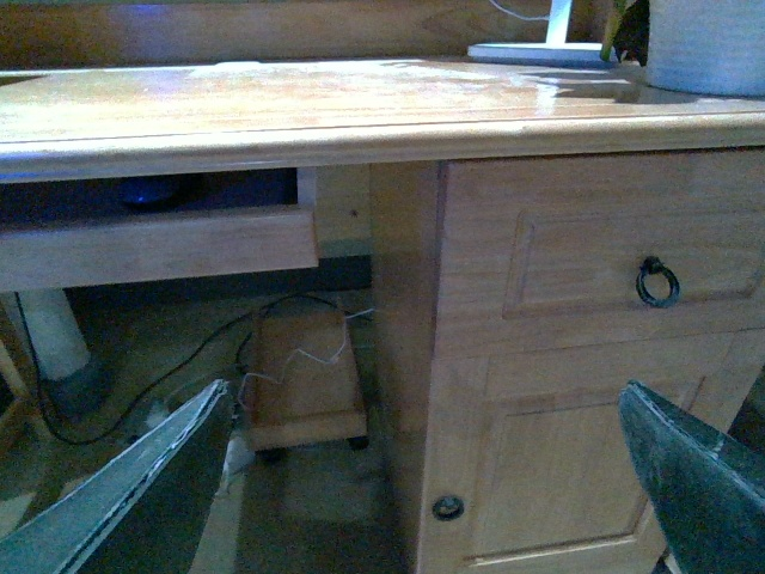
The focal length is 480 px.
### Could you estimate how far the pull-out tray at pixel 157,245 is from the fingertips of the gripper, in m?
0.295

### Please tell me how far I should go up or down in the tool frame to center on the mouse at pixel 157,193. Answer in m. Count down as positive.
0.038

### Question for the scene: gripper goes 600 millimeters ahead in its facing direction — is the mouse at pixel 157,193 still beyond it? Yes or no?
No

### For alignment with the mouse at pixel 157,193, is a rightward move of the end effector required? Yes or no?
No

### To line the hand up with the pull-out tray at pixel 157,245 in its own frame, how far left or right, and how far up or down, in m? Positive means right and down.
-0.169, 0.070

